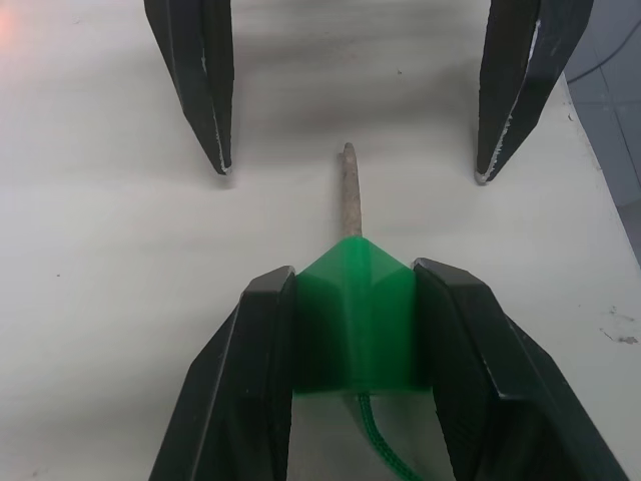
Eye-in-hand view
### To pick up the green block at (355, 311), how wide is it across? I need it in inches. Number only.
1.0

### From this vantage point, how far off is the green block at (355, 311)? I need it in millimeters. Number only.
76

